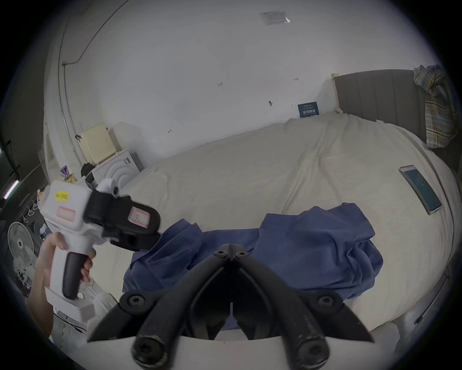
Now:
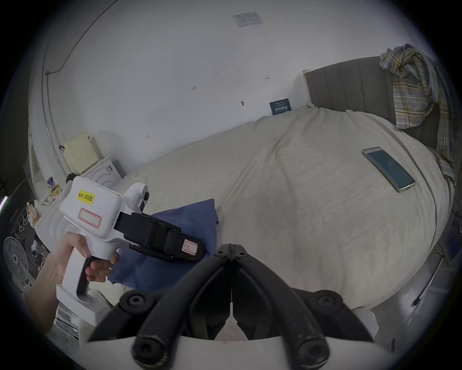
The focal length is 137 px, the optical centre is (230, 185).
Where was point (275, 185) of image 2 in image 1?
[325, 199]
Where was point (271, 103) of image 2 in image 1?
[299, 105]
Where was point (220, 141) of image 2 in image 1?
[250, 141]
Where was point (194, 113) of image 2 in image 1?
[220, 110]
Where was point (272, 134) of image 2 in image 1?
[309, 140]
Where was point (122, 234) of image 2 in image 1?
moved
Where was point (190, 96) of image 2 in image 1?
[216, 92]
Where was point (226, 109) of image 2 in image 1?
[253, 108]
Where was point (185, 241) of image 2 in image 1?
hidden
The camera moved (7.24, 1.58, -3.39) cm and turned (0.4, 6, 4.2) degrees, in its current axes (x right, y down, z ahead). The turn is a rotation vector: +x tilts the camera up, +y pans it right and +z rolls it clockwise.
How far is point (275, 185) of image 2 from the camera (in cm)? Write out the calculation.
Match in image 1: (325, 199)
Lens distortion: too large to triangulate
Depth ≈ 28.7 cm
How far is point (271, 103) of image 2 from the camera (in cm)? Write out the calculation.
Match in image 1: (299, 105)
Lens distortion: too large to triangulate
Depth ≈ 101.2 cm
